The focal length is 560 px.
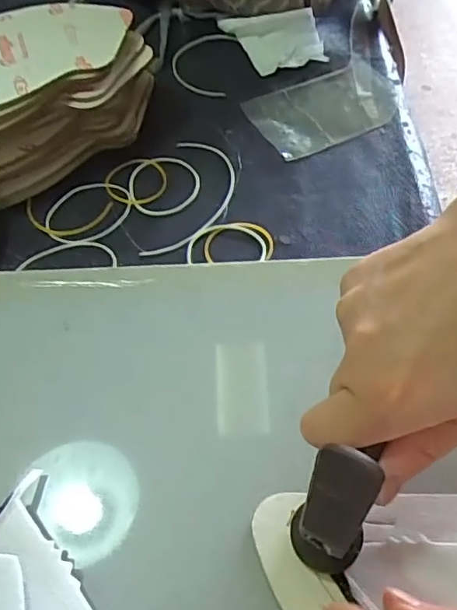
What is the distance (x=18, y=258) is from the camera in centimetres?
37.8

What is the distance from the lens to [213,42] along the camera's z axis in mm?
500

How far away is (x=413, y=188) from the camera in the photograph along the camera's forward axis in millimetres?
391

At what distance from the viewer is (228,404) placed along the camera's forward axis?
0.920 ft

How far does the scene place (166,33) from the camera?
1.658 ft

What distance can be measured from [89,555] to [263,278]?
17.2 centimetres

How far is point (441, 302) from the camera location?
0.645 ft

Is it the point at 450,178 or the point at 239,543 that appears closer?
the point at 239,543

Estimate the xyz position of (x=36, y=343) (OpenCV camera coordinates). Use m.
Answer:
(-0.108, 0.022, 0.318)

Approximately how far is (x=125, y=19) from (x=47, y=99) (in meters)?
0.09

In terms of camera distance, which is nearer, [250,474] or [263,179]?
[250,474]

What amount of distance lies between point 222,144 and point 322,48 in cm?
13.9

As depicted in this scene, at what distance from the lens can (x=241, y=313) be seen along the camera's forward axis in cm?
31.5

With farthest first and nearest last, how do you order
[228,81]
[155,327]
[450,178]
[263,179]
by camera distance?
[450,178] → [228,81] → [263,179] → [155,327]

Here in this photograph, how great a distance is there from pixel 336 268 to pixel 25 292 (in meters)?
0.18

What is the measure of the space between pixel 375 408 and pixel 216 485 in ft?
0.32

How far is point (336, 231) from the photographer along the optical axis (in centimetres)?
37.1

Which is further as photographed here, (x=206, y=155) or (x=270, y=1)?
(x=270, y=1)

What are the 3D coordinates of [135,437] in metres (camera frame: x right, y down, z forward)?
(-0.045, 0.065, 0.271)

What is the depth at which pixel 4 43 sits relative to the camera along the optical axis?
0.41 meters

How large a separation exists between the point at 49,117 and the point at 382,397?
31.0cm

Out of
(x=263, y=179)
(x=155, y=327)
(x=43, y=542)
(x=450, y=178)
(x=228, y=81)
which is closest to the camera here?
(x=43, y=542)

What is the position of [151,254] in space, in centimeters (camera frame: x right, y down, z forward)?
(-5.0, -3.3, 37.3)
